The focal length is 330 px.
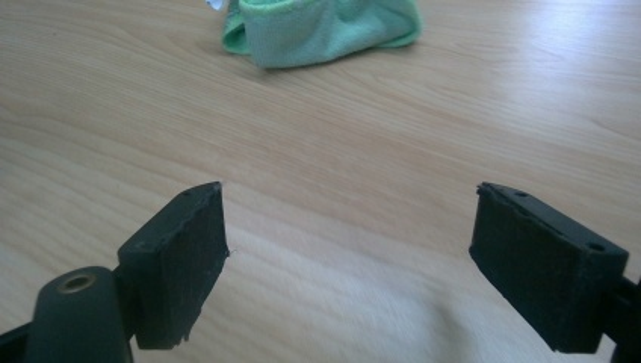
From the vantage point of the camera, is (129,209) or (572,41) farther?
(572,41)

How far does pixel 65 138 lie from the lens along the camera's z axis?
0.21 m

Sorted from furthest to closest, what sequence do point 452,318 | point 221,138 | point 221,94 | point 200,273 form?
point 221,94, point 221,138, point 452,318, point 200,273

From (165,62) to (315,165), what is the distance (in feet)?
0.52

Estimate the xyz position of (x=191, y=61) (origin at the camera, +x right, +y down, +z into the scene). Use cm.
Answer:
(-9.5, -8.9, 24.2)

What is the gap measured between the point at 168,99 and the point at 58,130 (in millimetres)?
74

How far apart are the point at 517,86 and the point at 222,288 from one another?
0.619ft

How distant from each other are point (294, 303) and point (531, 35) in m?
0.22

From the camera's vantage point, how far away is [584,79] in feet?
0.60

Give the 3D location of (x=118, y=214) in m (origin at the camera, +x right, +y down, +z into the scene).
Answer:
(-0.103, 0.017, 0.167)

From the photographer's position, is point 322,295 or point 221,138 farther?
point 221,138

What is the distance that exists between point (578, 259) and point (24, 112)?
0.31 m

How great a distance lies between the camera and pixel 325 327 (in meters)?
0.12

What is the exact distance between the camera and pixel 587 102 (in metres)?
0.17

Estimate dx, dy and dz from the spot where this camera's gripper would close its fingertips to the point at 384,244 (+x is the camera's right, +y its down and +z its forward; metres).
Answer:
(0.019, 0.020, 0.028)

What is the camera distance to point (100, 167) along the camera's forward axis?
18.9 cm

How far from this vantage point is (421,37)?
22.5 centimetres

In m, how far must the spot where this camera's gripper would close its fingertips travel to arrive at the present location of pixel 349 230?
0.04

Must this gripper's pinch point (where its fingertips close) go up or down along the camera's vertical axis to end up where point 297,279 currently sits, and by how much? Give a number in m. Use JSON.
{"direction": "down", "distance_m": 0.034}

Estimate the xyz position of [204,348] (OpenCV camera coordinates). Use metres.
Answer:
(-0.044, 0.064, 0.124)

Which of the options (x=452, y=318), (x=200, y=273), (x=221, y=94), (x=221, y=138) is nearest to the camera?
(x=200, y=273)

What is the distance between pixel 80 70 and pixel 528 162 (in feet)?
1.03

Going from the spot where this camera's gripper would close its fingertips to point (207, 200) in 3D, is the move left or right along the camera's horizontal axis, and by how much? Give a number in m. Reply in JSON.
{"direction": "left", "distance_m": 0.038}

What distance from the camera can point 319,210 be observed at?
6.06 inches

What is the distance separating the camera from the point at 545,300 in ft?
0.23

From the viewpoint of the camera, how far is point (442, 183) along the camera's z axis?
0.15 meters

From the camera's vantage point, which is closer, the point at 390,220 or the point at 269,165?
the point at 390,220
